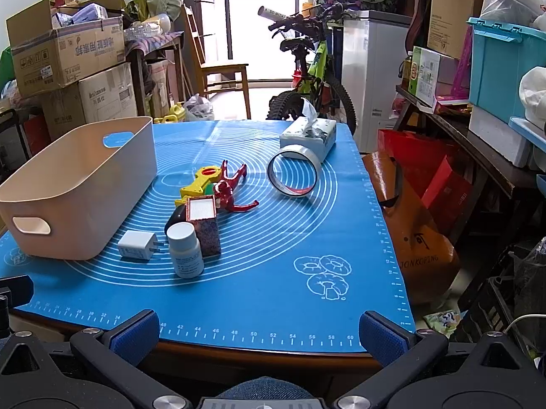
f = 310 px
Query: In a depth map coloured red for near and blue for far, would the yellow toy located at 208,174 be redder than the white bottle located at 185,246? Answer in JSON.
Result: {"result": "no"}
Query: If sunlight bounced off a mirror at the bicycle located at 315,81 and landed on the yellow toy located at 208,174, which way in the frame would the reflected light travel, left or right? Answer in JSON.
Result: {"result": "left"}
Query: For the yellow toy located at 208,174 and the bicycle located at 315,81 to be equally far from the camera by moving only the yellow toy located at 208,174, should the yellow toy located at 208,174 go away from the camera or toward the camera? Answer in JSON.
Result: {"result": "away from the camera"}
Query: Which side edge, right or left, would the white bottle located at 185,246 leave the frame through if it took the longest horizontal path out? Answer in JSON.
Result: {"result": "right"}
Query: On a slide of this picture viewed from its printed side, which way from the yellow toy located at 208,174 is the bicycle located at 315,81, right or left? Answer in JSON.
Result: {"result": "right"}
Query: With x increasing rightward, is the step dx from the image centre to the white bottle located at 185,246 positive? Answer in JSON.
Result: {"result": "no"}
